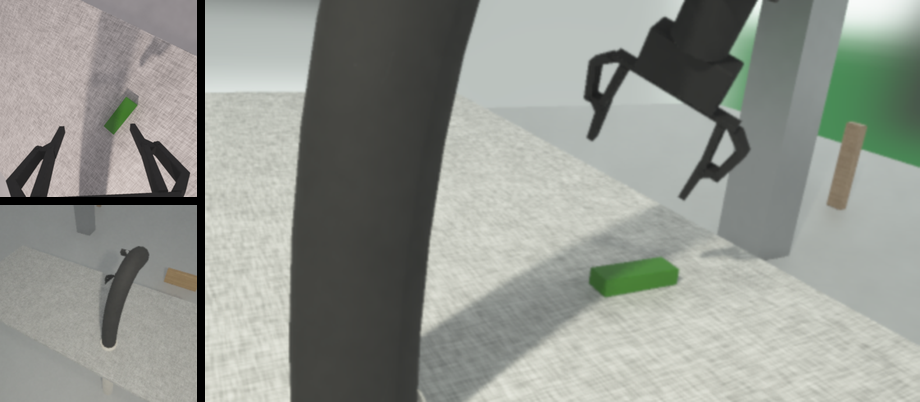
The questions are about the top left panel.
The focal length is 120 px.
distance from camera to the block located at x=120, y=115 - 27.3 cm.
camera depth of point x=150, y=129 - 26.9 cm.
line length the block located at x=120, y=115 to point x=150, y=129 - 7.4 cm.
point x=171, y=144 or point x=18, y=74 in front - Point x=171, y=144.
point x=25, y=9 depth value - 39.1 cm.
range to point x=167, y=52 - 25.3 cm.
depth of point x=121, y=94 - 28.9 cm.
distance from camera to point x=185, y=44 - 96.4 cm.
